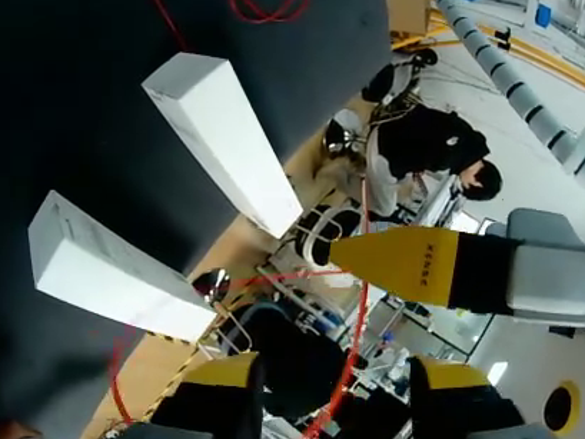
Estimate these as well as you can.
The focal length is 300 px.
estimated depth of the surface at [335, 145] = 2.06 m
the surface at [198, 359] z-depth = 2.10 m
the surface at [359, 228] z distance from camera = 1.35 m
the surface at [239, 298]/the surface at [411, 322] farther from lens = the surface at [411, 322]
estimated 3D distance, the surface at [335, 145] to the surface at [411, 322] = 4.50 m
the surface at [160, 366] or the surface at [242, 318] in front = the surface at [242, 318]
